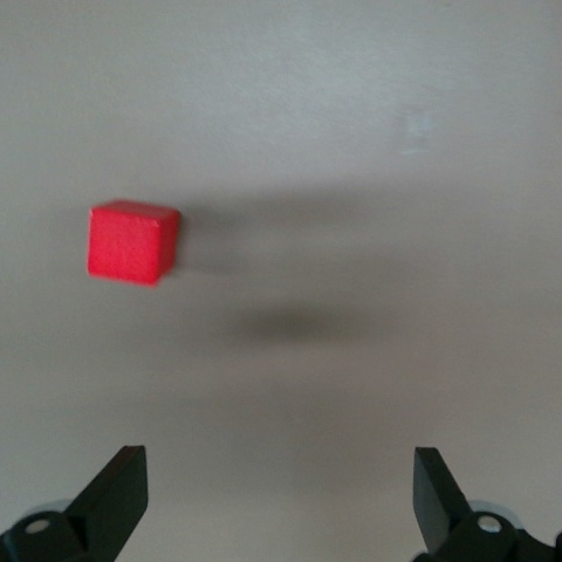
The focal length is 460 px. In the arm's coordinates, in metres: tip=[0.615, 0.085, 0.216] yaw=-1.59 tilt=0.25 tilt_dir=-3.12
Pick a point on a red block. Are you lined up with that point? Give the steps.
Red block: pixel (134, 234)
Where the gripper would land: (294, 270)
Error right in the image ≈ -0.112 m
Error up in the image ≈ 0.044 m
Image right, in the arm's axes = (cos(yaw), sin(yaw)) = (cos(-1.59), sin(-1.59)) = (-0.019, -1.000)
Image up, in the arm's axes = (-sin(yaw), cos(yaw)) = (1.000, -0.019)
Move = error right × image right + error up × image up = -0.112 × (-0.019, -1.000) + 0.044 × (1.000, -0.019) = (0.046, 0.111) m
New position = tip + move = (0.615, 0.085) + (0.046, 0.111) = (0.661, 0.196) m
Distance to move = √(0.046² + 0.111²) = 0.120 m
Lined up (within 0.02 m)? 0.120 ≥ 0.02, so no
